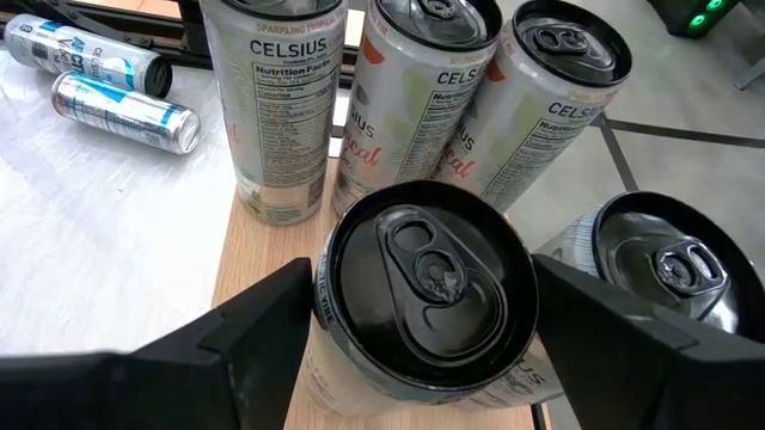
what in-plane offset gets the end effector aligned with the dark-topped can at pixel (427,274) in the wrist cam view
Right by 0.2 centimetres and up by 0.6 centimetres.
